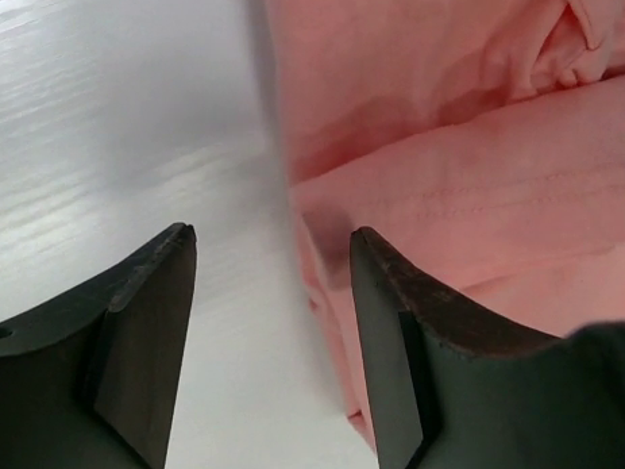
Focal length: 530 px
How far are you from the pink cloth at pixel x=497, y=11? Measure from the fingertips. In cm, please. 9.9
